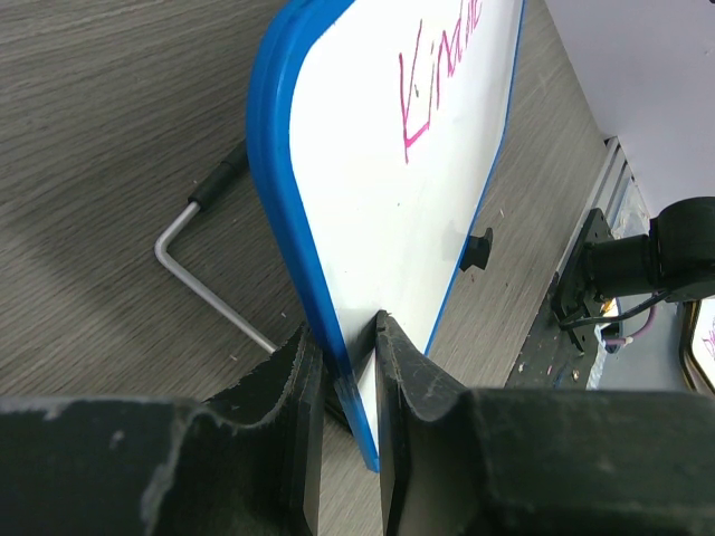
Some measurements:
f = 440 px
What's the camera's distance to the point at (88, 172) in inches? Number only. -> 7.1
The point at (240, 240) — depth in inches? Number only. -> 8.7
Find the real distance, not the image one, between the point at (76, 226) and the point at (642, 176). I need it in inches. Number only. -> 30.1
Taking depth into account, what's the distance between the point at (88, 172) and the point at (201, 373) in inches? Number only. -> 3.8
